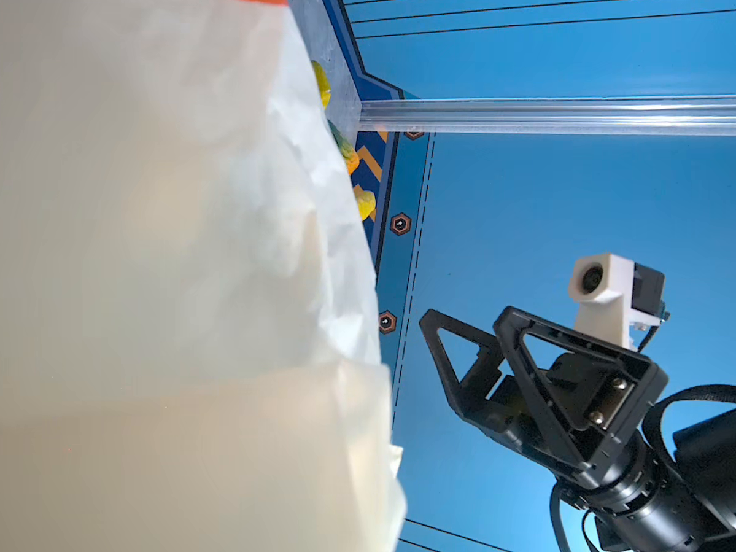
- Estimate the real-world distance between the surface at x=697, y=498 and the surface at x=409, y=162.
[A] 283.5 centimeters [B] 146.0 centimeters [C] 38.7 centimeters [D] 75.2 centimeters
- D
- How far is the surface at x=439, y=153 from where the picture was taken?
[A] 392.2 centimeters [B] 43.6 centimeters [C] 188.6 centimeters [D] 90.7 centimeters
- D
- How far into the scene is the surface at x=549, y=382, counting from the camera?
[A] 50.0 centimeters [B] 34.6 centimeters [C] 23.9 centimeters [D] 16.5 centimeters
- C
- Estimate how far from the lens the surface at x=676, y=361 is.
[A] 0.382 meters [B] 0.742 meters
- B
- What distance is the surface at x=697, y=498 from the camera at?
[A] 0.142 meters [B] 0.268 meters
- B
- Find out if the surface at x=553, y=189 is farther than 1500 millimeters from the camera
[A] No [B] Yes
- A
